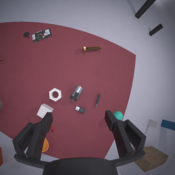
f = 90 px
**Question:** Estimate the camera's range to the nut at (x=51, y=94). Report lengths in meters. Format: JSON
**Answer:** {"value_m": 0.276}

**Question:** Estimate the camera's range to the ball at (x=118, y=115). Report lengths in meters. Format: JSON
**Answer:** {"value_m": 0.294}

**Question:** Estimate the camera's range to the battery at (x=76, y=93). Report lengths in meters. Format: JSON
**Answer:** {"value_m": 0.283}

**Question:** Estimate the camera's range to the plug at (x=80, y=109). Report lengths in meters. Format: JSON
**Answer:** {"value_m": 0.300}

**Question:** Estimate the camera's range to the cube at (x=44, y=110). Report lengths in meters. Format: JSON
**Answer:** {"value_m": 0.248}

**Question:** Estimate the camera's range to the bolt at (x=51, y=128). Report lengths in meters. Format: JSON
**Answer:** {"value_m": 0.275}

